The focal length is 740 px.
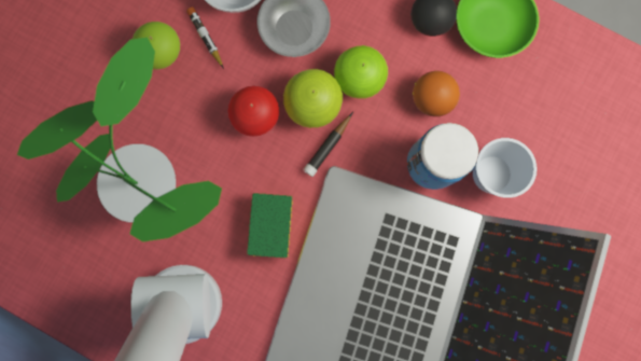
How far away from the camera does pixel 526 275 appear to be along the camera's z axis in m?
0.978

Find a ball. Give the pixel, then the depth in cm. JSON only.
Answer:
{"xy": [433, 13], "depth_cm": 105.6}

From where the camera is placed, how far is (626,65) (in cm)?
112.3

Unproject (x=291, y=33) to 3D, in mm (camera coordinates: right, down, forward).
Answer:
(-44, -220, 1110)

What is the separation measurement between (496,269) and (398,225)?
0.147 m

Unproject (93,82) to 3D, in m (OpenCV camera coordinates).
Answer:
(-0.340, -0.146, 1.098)

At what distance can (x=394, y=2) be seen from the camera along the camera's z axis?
3.686 feet

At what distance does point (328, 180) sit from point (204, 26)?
0.974 ft

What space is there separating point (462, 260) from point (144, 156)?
18.41 inches

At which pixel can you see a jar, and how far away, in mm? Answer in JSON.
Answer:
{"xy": [442, 156], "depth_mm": 969}

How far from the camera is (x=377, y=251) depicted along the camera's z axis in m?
1.070

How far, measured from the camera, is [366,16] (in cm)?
112.0

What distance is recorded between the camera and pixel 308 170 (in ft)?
3.526

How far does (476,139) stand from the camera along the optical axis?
3.622 feet

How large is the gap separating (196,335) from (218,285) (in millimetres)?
137

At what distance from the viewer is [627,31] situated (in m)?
1.891
